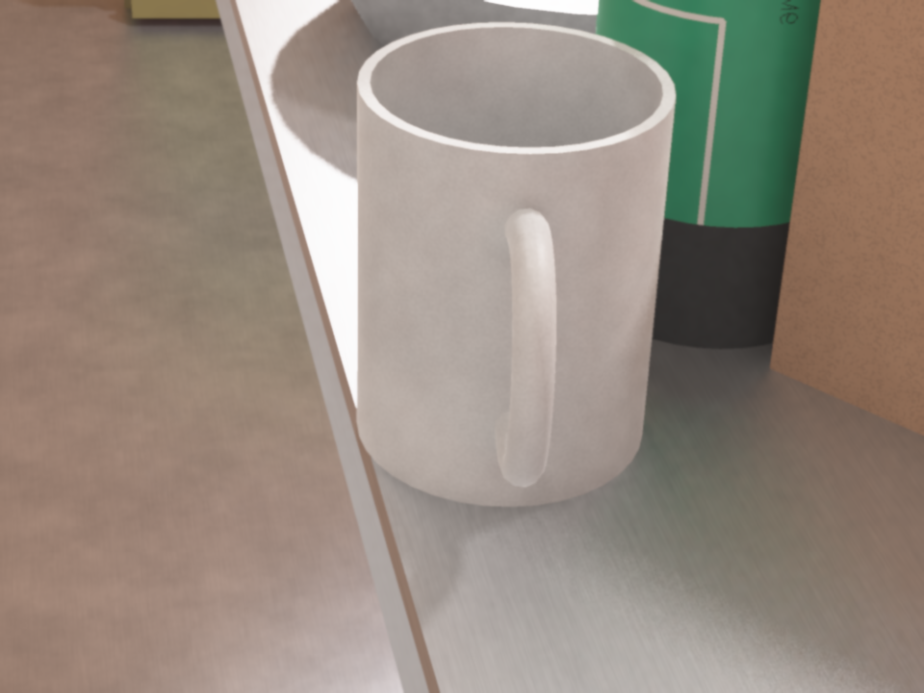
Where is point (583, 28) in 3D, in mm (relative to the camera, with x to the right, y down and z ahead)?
(42, -109, 647)

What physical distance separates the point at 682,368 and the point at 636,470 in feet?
0.17

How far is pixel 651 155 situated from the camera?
1.451 feet

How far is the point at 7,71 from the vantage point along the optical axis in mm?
2319

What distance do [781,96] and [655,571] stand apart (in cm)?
13.6

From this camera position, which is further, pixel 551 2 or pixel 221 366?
pixel 221 366

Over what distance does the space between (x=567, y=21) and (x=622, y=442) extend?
0.21 metres

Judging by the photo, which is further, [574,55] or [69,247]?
[69,247]

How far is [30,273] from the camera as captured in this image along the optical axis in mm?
1900

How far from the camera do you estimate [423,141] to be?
430 mm

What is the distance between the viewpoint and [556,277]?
0.44 metres

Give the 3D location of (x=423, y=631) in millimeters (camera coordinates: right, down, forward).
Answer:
(-9, 66, 435)

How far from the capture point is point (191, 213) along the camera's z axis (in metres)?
2.02

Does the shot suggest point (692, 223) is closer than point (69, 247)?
Yes

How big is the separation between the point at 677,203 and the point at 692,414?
5.9 centimetres

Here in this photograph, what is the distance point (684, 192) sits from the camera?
1.705 ft

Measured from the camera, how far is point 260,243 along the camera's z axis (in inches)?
77.46
